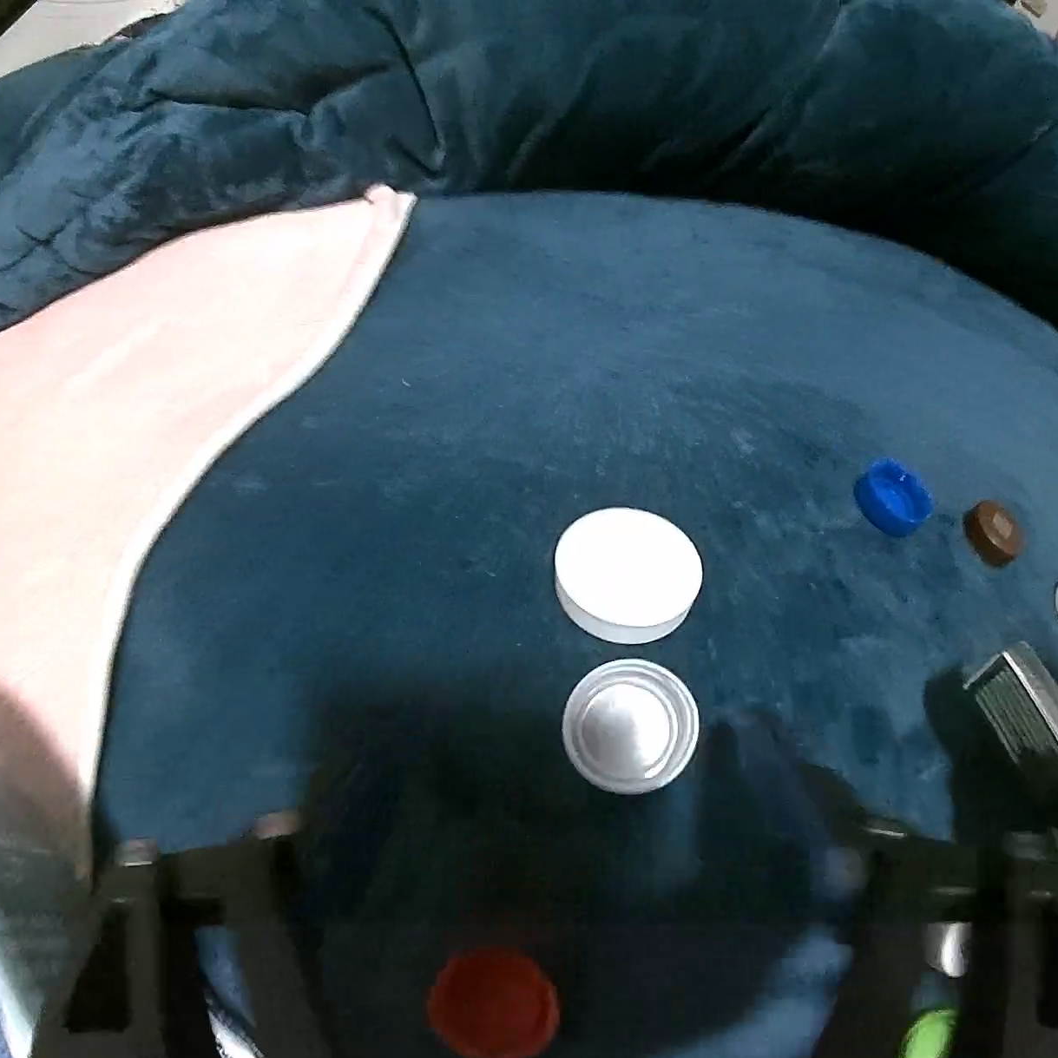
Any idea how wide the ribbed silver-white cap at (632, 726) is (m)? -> 0.033 m
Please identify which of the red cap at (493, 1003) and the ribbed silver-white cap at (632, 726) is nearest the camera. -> The red cap
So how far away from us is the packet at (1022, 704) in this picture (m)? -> 0.108 m
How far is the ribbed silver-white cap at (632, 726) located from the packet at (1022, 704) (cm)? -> 11.1 cm
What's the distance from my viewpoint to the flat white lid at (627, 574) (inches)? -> 5.3 in
